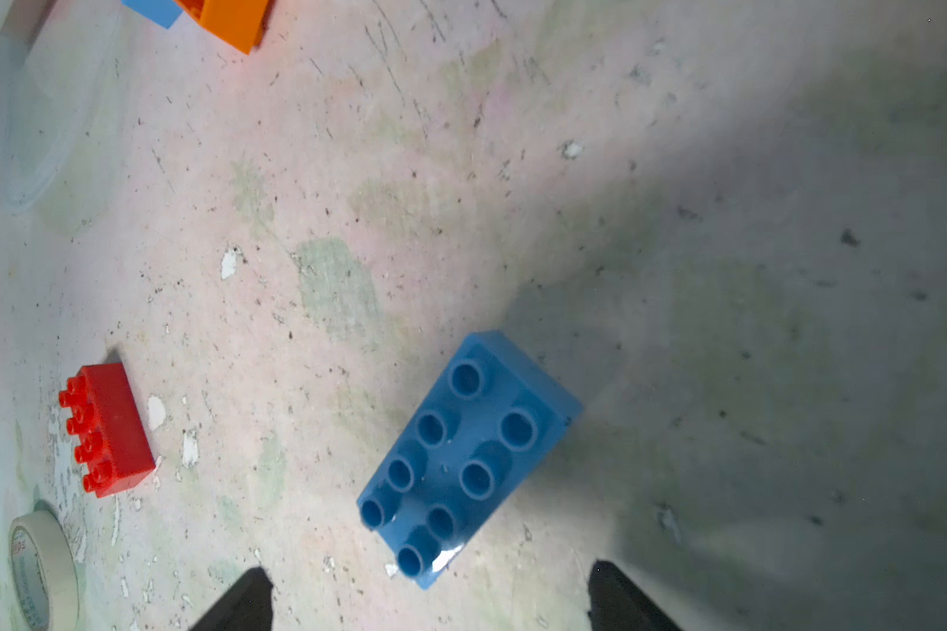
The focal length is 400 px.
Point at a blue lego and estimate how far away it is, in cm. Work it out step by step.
Position in the image: (495, 416)
Edge pixels: (412, 418), (504, 499)
Apparent size = sqrt((504 - 412)**2 + (499 - 418)**2) = 123 px
Actual size ~ 2.9 cm
Distance from the camera = focal length * actual size / apparent size = 400 * 2.9 / 123 = 9.4 cm
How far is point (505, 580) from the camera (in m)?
0.119
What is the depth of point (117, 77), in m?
0.217
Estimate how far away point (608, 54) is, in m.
0.096
